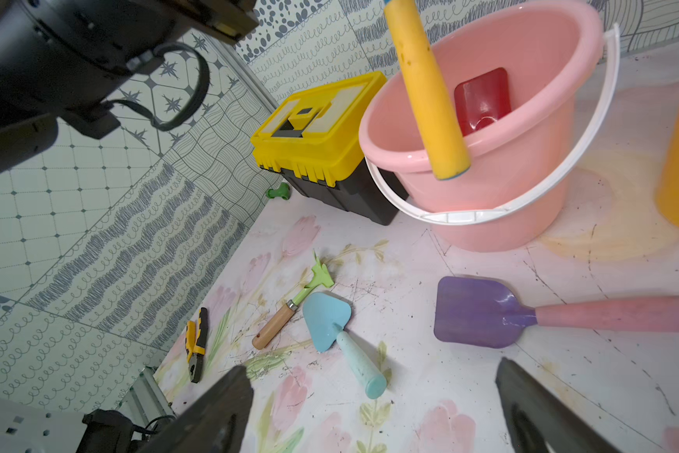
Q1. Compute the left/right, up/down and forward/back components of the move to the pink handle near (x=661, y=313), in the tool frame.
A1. Right 22.1 centimetres, down 5.5 centimetres, forward 9.1 centimetres

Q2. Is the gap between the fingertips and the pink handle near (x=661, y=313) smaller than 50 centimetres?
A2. Yes

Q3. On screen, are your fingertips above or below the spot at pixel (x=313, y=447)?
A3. Above

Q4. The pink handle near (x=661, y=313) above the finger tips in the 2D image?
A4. Yes

